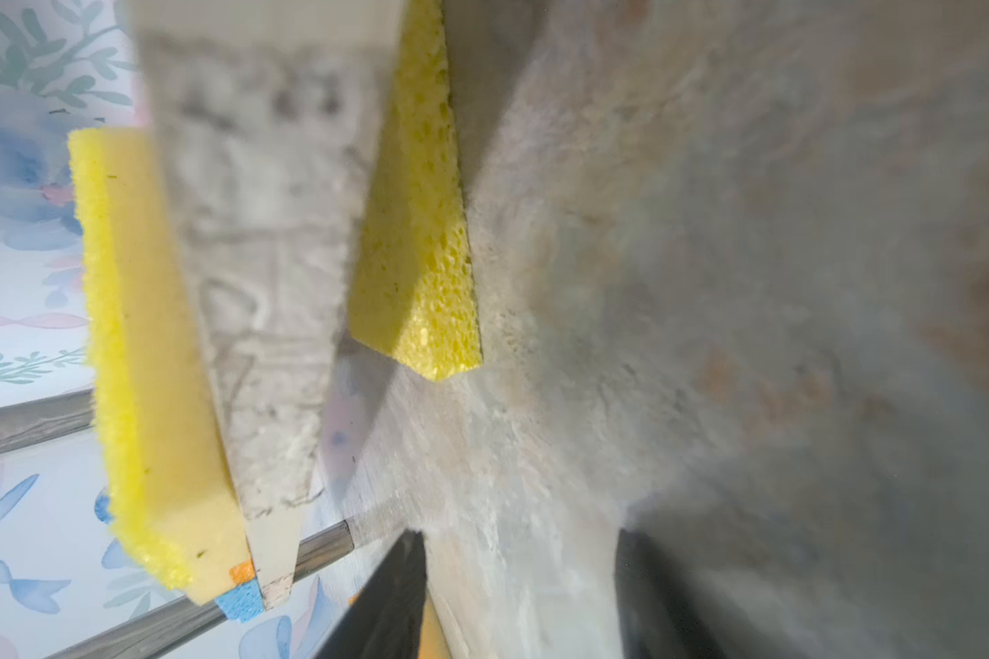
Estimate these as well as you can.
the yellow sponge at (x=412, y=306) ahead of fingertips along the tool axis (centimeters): 5
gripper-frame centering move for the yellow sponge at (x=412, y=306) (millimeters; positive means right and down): [-29, -28]
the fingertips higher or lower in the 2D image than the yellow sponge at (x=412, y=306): lower
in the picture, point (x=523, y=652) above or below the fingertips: below
